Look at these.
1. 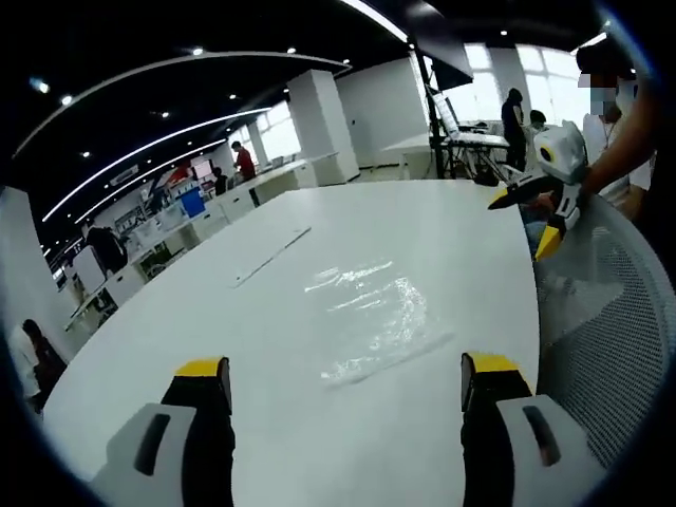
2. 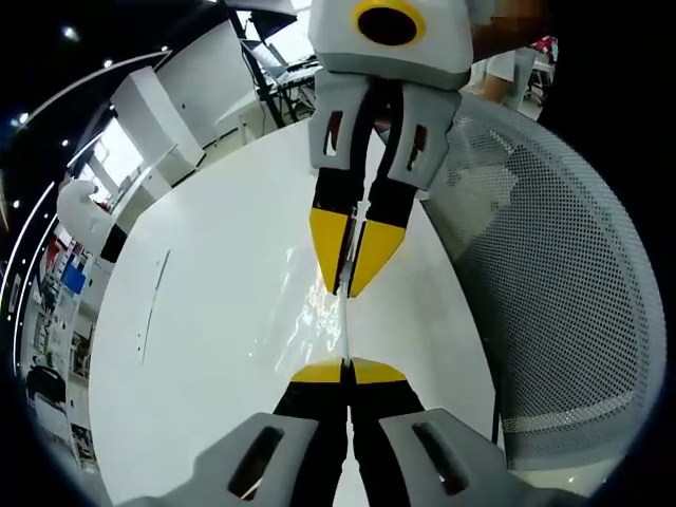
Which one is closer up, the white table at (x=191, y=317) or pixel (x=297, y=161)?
Weighing the white table at (x=191, y=317) against pixel (x=297, y=161) for camera distance, the nearer is the white table at (x=191, y=317).
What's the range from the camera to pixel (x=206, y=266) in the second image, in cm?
The distance between the lens and pixel (x=206, y=266) in the second image is 37.5 centimeters.
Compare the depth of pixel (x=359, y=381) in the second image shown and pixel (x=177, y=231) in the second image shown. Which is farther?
Comparing how far pixel (x=359, y=381) in the second image shown and pixel (x=177, y=231) in the second image shown are from the camera, the farther is pixel (x=177, y=231) in the second image shown.
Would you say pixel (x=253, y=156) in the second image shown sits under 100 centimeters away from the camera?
yes
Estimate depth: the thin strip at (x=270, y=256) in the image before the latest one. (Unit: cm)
The thin strip at (x=270, y=256) in the image before the latest one lies at roughly 58.8 centimeters from the camera.
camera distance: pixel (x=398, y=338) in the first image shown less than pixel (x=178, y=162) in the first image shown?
yes
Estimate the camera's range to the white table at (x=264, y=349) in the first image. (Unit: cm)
The depth of the white table at (x=264, y=349) in the first image is 31.0 centimeters.
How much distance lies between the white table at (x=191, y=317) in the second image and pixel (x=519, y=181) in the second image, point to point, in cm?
distance from the white table at (x=191, y=317) in the second image to pixel (x=519, y=181) in the second image is roughly 51.3 centimeters
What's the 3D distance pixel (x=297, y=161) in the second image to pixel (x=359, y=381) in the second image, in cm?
The vector from pixel (x=297, y=161) in the second image to pixel (x=359, y=381) in the second image has a length of 50.4 centimeters.
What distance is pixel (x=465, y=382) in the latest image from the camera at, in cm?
Along the camera's viewing axis, pixel (x=465, y=382) in the latest image is 17.0 centimeters out.
